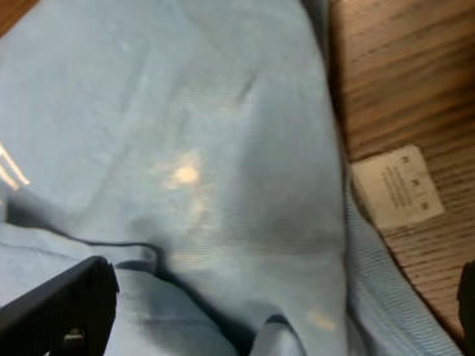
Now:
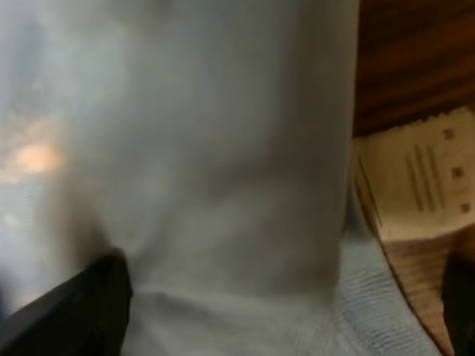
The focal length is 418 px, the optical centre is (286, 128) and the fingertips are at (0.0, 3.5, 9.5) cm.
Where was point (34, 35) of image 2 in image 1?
[186, 114]
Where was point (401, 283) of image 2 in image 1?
[396, 259]
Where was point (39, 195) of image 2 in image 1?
[185, 195]
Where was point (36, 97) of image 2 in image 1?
[187, 142]
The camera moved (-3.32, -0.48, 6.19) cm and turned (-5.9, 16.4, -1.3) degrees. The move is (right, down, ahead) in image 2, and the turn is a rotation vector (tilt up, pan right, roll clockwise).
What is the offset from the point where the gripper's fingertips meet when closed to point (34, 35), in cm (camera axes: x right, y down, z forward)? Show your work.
Same point in image 1: (186, 114)
Lens distortion: small, but there's too little parallax to triangulate reliably
Estimated depth ≈ 7.6 cm
Right of the camera = (x - centre x) * depth / focal length = (34 - 286) * 7.6 / 418 = -4.6 cm
Down from the camera = (y - centre y) * depth / focal length = (35 - 128) * 7.6 / 418 = -1.7 cm
From the fingertips = (right, down, depth) - fingertips = (-4.6, -1.7, 7.6) - (0.0, 3.5, 9.5) = (-4.6, -5.2, -1.9) cm
Is that point where the fingertips would close? no
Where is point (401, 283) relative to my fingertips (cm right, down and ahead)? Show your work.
Same point in image 1: (396, 259)
Lens distortion: small
Corrected for the turn = (396, 259) rotated by (5.9, -16.4, 1.3) degrees = (270, 211)
Disparity in x = 270 - 401 = -131 px
Pixels from centre = 270 - 286 = -16 px
Depth = (focal length * move right - pixels from centre * move ahead) / disparity = (418 * (-3.32) - (-16) * 6.19) / (-131) = (-1387.76 - (-99.04)) / (-131) = -1288.72 / (-131) = 9.8 cm
Right of the camera = (x - centre x) * depth / focal length = (401 - 286) * 9.8 / 418 = 2.7 cm
Down from the camera = (y - centre y) * depth / focal length = (283 - 128) * 9.8 / 418 = 3.6 cm
From the fingertips = (right, down, depth) - fingertips = (2.7, 3.6, 9.8) - (0.0, 3.5, 9.5) = (2.7, 0.1, 0.3) cm
Is that point where the fingertips would close? maybe
